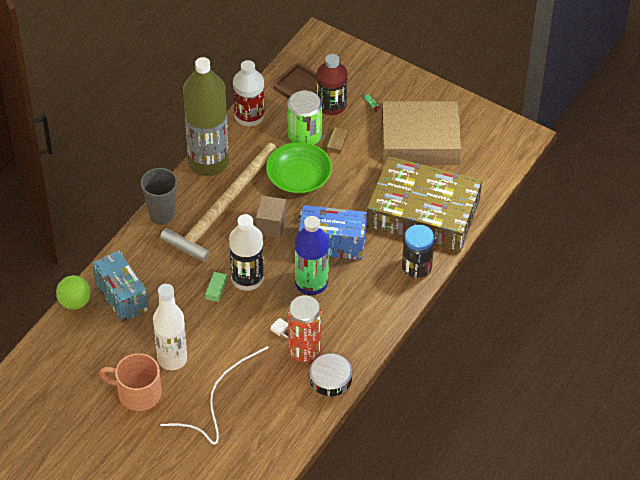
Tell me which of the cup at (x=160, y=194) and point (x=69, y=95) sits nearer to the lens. The cup at (x=160, y=194)
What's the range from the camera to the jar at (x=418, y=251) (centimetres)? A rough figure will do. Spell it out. Three hundred ninety-nine centimetres
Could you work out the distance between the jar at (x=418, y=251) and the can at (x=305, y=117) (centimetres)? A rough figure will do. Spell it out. Forty-two centimetres
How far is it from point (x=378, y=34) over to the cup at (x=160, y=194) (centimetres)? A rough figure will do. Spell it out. One hundred sixty-five centimetres
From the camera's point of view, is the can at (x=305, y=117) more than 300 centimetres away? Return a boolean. True
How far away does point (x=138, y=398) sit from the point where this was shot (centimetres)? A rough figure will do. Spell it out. Three hundred eighty-three centimetres
